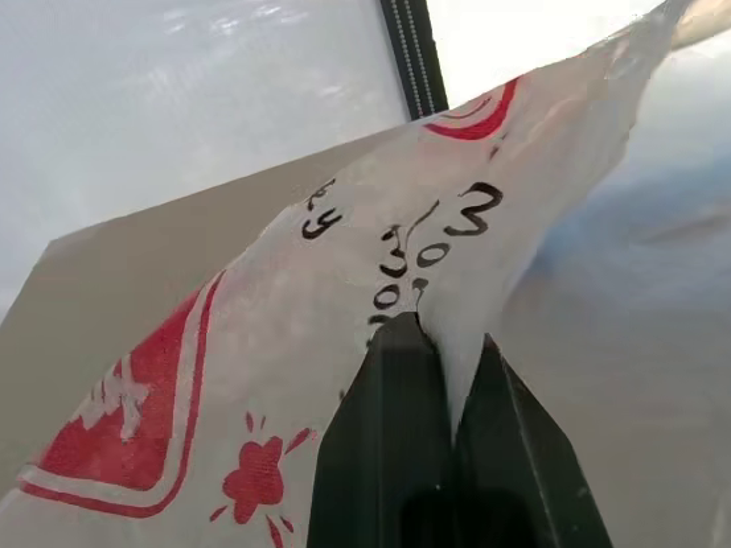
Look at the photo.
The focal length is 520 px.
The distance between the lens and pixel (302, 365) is 126 mm.
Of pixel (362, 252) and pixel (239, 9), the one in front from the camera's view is pixel (362, 252).
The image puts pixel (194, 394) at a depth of 130 mm.
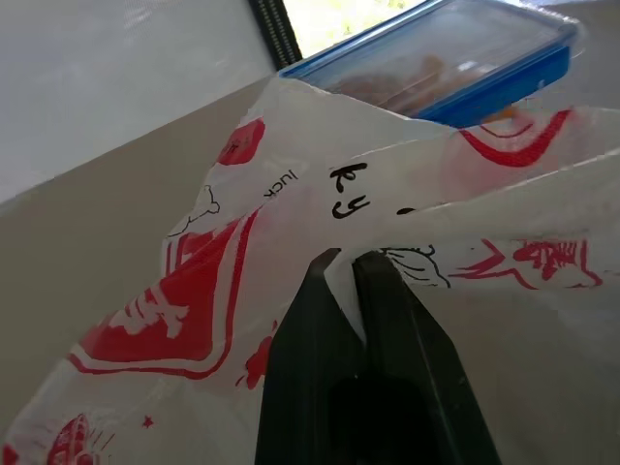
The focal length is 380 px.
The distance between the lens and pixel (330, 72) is 330 mm.
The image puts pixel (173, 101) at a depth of 660 mm.
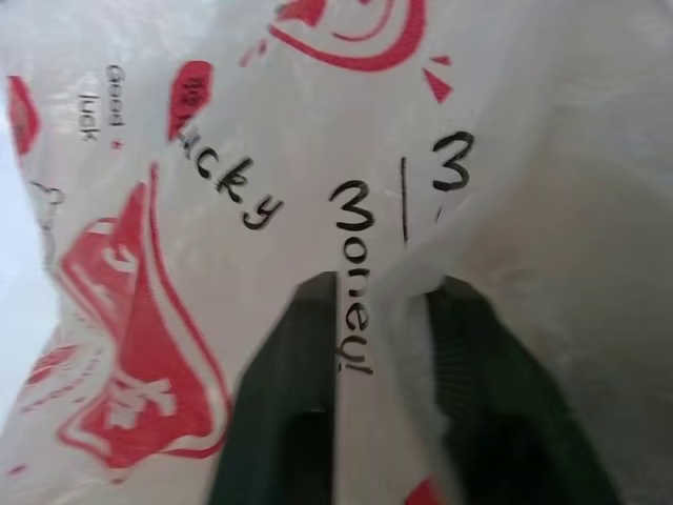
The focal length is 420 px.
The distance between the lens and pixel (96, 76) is 155 mm.
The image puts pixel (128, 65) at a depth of 149 mm.
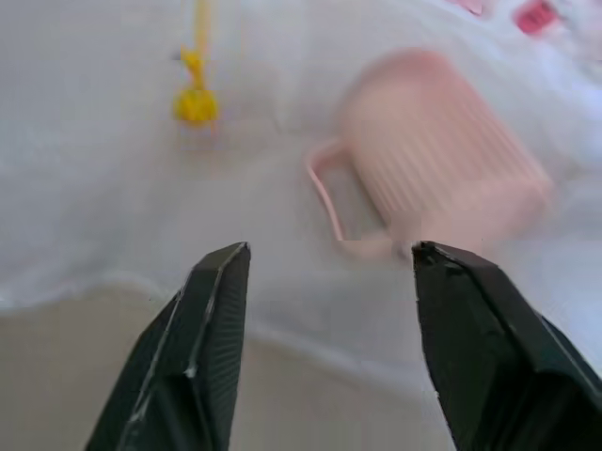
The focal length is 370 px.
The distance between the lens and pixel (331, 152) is 203 mm.
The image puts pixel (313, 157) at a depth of 207 mm.
